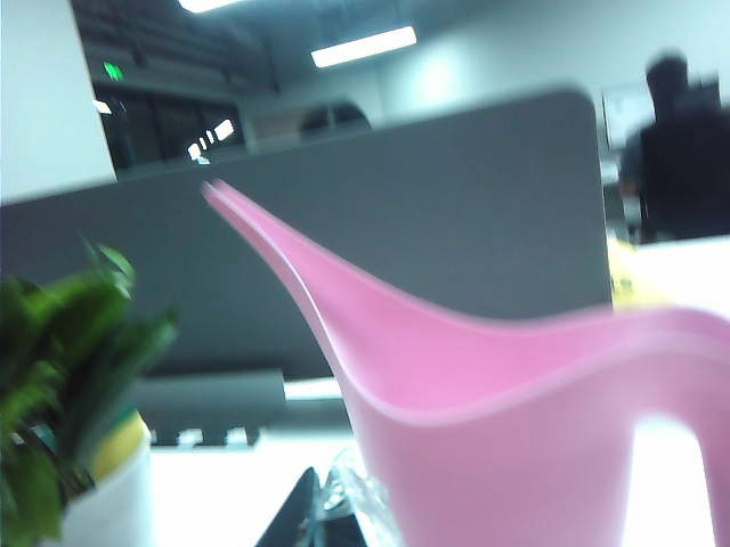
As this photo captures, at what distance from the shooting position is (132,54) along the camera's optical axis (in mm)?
4165

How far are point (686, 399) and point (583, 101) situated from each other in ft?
1.375

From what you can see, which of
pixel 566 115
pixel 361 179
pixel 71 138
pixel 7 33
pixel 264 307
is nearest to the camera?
pixel 566 115

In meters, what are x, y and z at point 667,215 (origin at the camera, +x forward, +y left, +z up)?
(2.749, -1.561, 0.295)

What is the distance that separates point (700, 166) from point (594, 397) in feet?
9.534

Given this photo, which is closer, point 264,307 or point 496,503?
point 496,503

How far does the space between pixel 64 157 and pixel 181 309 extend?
9.012ft

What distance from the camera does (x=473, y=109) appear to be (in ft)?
1.872

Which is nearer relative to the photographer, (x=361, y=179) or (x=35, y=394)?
(x=35, y=394)

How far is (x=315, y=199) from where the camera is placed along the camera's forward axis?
642 millimetres

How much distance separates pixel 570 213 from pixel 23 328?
505mm

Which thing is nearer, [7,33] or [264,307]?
[264,307]

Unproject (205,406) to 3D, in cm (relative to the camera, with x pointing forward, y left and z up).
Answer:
(72.0, 22.9, -18.6)

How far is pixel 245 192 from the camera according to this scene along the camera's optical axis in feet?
2.197

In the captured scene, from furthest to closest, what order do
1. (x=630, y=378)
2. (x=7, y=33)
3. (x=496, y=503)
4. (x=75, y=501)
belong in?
(x=7, y=33) → (x=75, y=501) → (x=496, y=503) → (x=630, y=378)

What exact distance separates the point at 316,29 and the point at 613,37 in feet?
8.644

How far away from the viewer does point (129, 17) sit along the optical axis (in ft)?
13.524

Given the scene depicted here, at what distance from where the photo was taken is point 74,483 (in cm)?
30.2

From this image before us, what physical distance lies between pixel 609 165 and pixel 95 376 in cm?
376.8

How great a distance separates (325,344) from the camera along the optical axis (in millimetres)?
302

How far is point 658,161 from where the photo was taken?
8.806ft

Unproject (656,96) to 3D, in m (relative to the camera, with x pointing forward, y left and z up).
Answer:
(2.624, -1.434, 0.885)

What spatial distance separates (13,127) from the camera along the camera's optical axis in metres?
2.695
